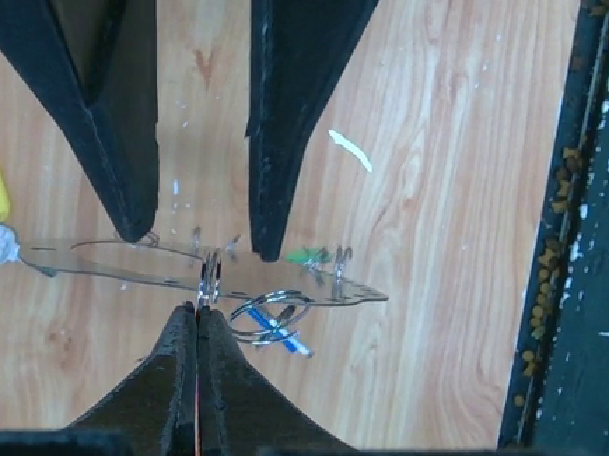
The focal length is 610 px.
Q: What's the depth of the spot at (514, 230) in this frame? A rough figure will do.
A: The camera is 15 in from the spot at (514, 230).
Q: Which one is farther, camera-wise: the spot at (318, 65) or the spot at (472, 263)?
A: Looks like the spot at (472, 263).
Q: How far off is the spot at (2, 104) from whoever took this picture? A rough figure will do.
A: About 14 in from the camera.
Q: Measure the spot at (549, 348) to the spot at (177, 150), straight line. A rough figure will do.
A: roughly 10 in
